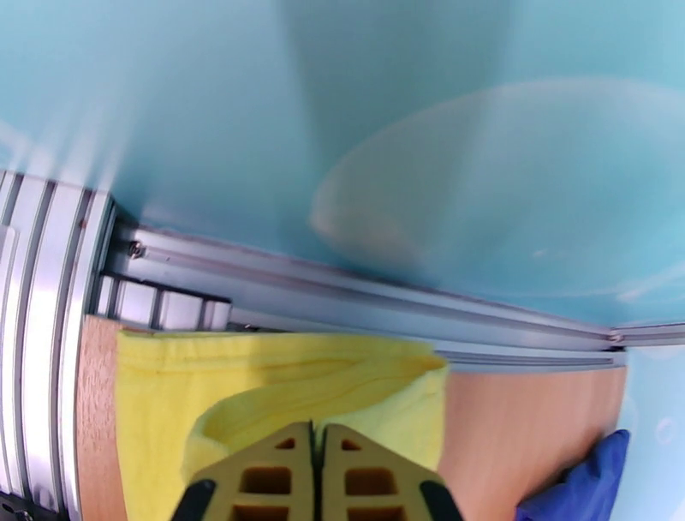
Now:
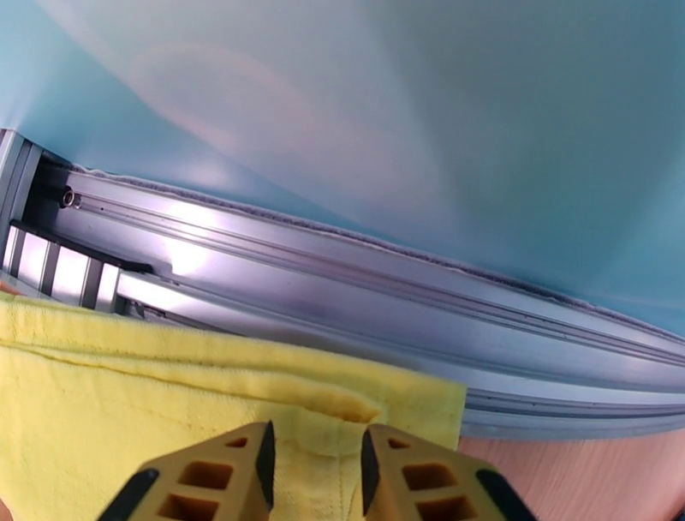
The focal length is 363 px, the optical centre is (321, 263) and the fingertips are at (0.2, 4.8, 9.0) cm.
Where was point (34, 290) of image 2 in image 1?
[145, 325]
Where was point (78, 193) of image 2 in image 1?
[144, 246]
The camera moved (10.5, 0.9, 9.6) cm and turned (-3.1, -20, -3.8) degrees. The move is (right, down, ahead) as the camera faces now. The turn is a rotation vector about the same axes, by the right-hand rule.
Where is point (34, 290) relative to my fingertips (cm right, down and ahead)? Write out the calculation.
Match in image 1: (145, 325)
Lens distortion: too large to triangulate
Depth ≈ 13.2 cm
Right of the camera ≈ -14.1 cm
Down from the camera ≈ 1.3 cm
From the fingertips = (right, down, depth) - fingertips = (-14.1, 1.3, 13.2) - (0.2, 4.8, 9.0) = (-14.3, -3.5, 4.2) cm
Between the fingers? no
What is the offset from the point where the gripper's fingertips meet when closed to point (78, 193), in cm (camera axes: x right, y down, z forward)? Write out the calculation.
Match in image 1: (144, 246)
Lens distortion: too large to triangulate
Depth ≈ 16.7 cm
Right of the camera ≈ -13.9 cm
Down from the camera ≈ -4.0 cm
From the fingertips = (right, down, depth) - fingertips = (-13.9, -4.0, 16.7) - (0.2, 4.8, 9.0) = (-14.1, -8.8, 7.7) cm
Between the fingers? no
